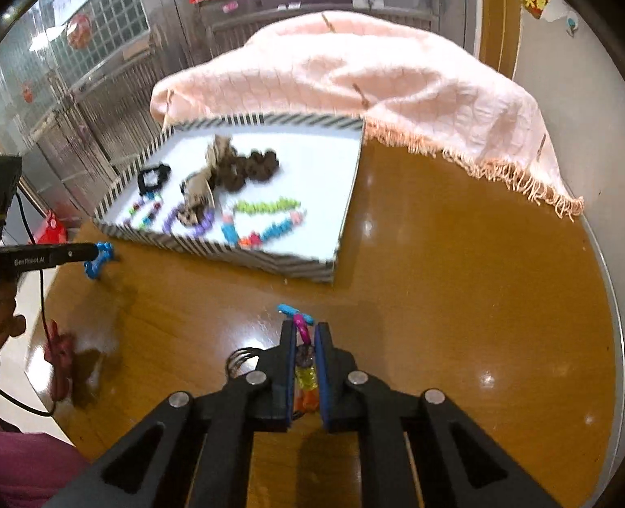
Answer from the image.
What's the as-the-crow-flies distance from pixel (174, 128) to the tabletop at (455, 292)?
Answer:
48.0 cm
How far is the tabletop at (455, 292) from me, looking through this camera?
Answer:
19.0 cm
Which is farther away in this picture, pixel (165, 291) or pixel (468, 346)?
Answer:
Pixel (165, 291)
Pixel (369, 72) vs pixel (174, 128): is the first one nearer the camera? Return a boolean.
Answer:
True
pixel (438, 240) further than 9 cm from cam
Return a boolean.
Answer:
True
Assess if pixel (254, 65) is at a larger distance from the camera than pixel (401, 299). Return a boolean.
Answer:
True
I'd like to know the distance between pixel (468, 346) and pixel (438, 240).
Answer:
10.5 cm
